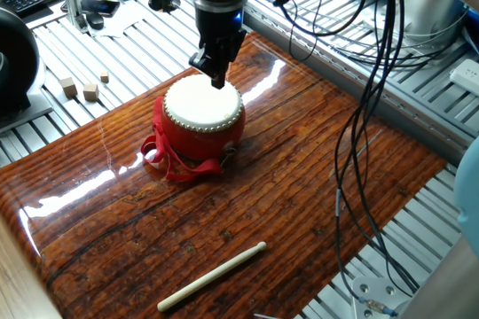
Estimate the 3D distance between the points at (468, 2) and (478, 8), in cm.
1.1
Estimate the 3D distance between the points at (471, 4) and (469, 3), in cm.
0.2
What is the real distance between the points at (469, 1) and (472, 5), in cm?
0.6
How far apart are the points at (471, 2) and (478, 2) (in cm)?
1.0
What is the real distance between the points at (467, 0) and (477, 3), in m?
0.01
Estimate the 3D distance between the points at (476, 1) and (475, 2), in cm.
0.3
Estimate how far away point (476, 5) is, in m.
0.36
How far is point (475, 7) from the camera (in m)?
0.36
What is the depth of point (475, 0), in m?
0.35
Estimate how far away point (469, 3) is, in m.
0.36
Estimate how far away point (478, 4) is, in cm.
35.3
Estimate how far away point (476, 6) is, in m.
0.36
